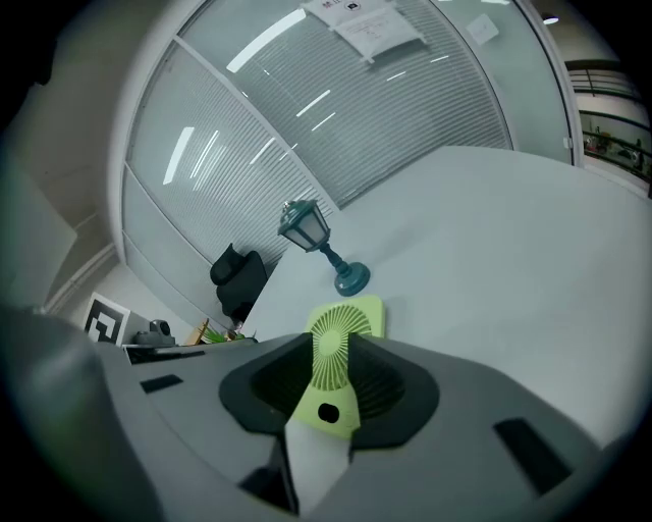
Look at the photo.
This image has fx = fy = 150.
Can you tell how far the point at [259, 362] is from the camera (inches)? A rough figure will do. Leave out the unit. 2
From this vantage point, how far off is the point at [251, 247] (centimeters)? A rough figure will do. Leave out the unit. 97
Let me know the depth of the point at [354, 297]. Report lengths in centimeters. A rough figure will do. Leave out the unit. 27
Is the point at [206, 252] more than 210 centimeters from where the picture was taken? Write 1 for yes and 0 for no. 0
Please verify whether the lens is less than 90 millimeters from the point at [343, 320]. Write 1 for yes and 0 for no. 0
